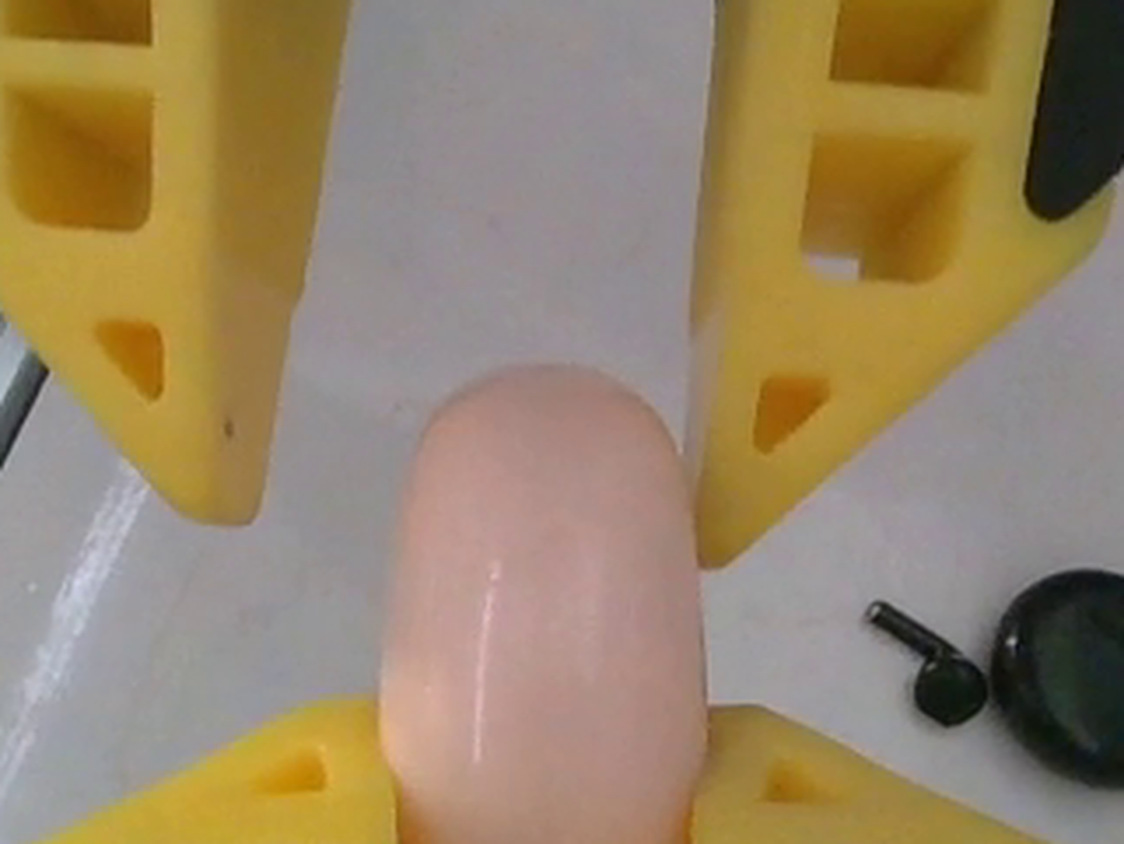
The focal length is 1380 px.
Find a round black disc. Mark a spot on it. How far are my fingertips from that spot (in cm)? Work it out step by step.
Where the fingertips would meet: pixel (555, 786), depth ≈ 9.4 cm
Round black disc: pixel (1097, 677), depth ≈ 30.4 cm
Forward = object depth - fingertip depth = 30.4 - 9.4 = 21.0 cm
Right of the fingertips ≈ 12.4 cm
Down from the fingertips ≈ 5.2 cm
Straight-line distance = √(forward² + right² + down²) = √(21.0² + 12.4² + 5.2²) = 24.9 cm
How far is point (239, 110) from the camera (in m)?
0.10
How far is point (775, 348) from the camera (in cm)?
9.2
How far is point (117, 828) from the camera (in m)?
0.07
